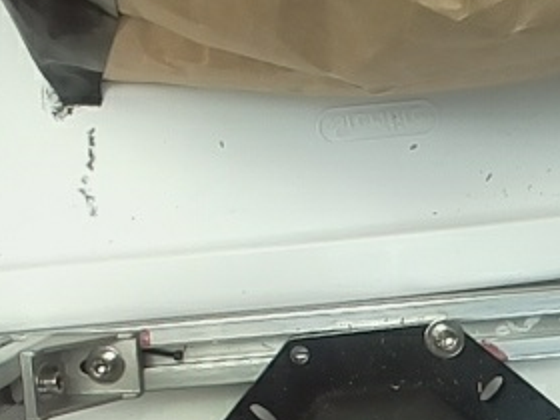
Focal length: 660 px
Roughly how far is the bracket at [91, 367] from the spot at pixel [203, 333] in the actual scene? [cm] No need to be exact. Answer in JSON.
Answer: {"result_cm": 5}
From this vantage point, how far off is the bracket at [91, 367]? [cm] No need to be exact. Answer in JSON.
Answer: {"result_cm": 28}
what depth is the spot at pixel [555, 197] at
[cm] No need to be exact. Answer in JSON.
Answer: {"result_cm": 27}
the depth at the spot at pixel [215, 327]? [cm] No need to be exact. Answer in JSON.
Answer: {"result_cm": 28}
